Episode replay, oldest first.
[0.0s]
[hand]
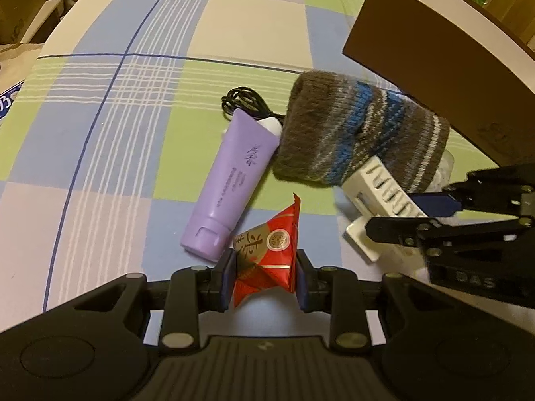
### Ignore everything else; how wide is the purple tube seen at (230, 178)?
about 3.4cm

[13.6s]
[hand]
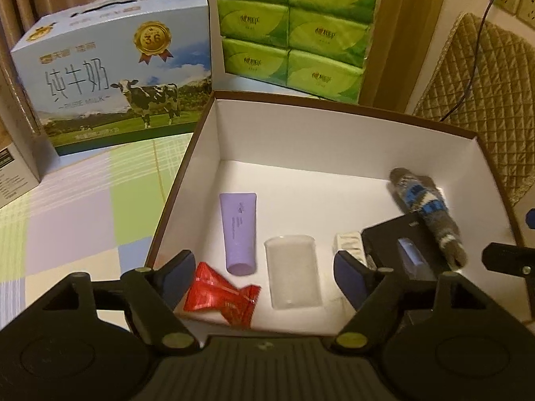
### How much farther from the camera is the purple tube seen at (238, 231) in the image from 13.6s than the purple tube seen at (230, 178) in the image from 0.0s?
11.9cm

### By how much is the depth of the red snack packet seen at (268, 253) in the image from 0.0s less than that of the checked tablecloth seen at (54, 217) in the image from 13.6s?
19.7cm

